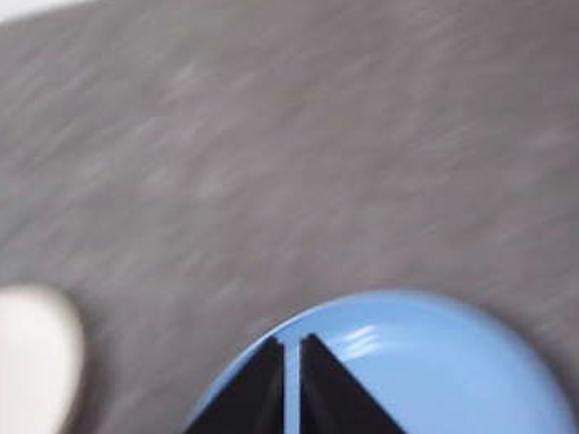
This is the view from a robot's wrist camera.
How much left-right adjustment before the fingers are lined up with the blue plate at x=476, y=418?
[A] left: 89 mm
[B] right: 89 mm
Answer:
[B]
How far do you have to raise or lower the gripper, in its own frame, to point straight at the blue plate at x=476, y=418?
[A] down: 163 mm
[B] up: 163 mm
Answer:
[A]
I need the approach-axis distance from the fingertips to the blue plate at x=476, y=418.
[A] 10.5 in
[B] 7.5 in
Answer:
[B]
